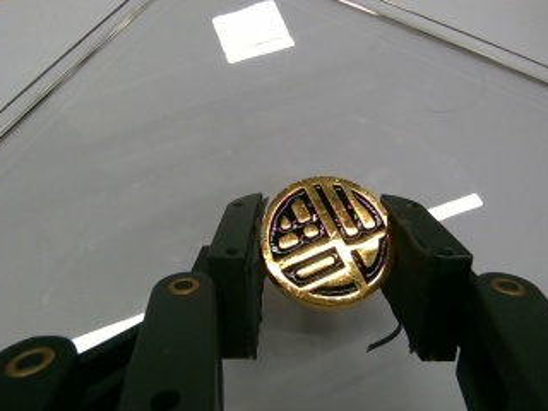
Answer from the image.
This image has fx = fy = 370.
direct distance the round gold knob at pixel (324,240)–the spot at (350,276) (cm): 0.9
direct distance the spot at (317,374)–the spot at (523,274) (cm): 8.0
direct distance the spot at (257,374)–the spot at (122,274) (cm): 5.5
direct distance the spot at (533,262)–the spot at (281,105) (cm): 11.1
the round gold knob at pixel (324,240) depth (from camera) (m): 0.078
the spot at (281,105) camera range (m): 0.154
